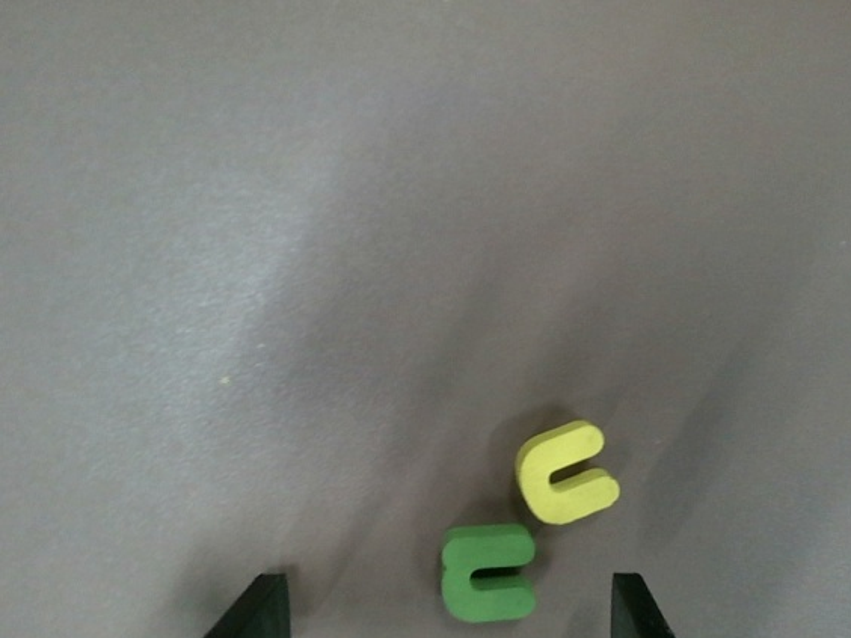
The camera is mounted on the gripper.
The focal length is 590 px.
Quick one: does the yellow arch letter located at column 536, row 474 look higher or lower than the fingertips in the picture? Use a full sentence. The yellow arch letter located at column 536, row 474 is higher in the picture.
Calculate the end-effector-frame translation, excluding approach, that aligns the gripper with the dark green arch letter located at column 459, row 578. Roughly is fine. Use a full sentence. Centering the claw on the dark green arch letter located at column 459, row 578 means moving it 3 millimeters to the right and 10 millimeters up.
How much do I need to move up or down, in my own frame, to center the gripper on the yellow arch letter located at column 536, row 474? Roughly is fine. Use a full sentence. The gripper's vertical error to the yellow arch letter located at column 536, row 474, expressed in its own frame, is 36 millimeters up.
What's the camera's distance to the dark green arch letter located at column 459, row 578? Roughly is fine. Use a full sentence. The camera is separated from the dark green arch letter located at column 459, row 578 by 149 millimeters.
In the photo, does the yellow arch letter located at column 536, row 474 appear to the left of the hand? no
